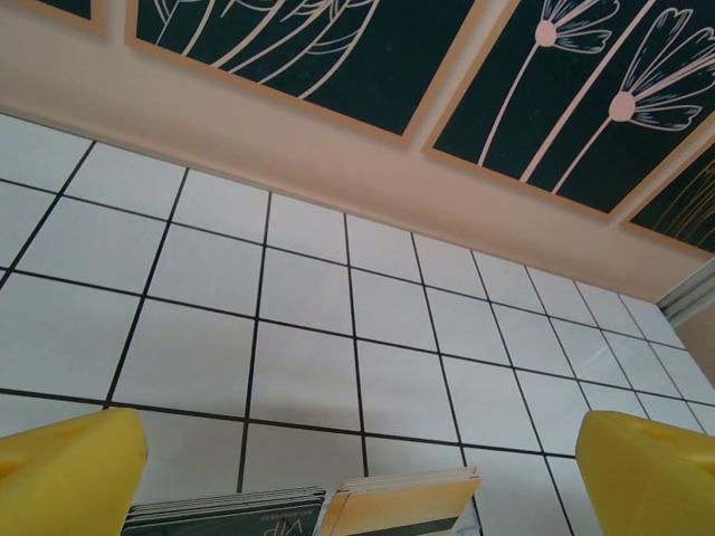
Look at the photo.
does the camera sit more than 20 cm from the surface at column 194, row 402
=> yes
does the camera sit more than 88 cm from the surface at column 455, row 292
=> no
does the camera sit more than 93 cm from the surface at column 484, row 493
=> no
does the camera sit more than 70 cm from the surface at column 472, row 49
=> no
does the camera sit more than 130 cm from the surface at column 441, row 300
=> no
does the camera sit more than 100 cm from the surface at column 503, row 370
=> no
